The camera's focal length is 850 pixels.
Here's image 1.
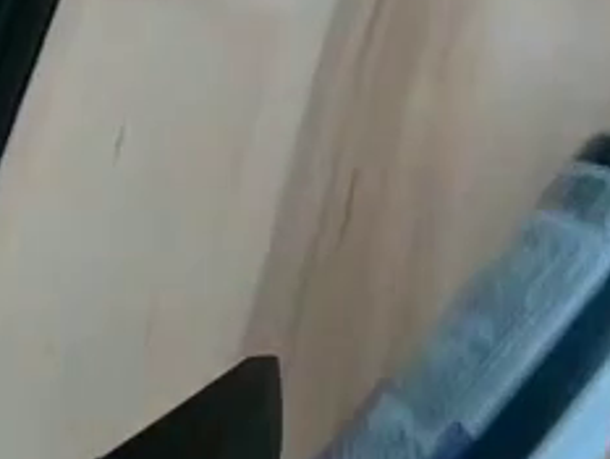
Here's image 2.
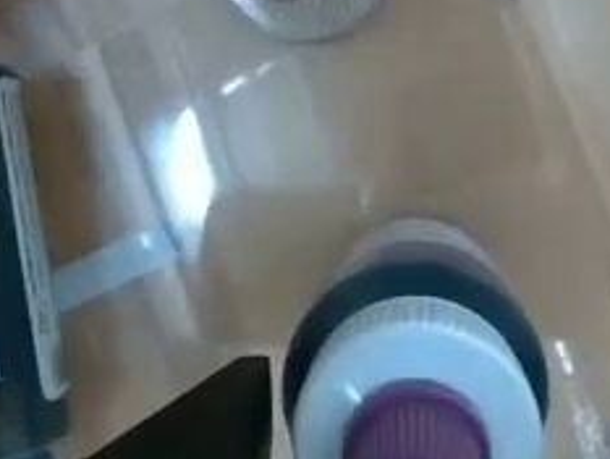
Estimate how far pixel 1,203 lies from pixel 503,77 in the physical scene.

0.105 m.

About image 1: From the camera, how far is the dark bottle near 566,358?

0.119 m.

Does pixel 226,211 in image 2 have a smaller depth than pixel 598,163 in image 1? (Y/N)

N.

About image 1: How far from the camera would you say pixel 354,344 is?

0.160 m.

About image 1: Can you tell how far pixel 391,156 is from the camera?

0.171 m.

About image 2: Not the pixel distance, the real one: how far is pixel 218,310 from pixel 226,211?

0.023 m.

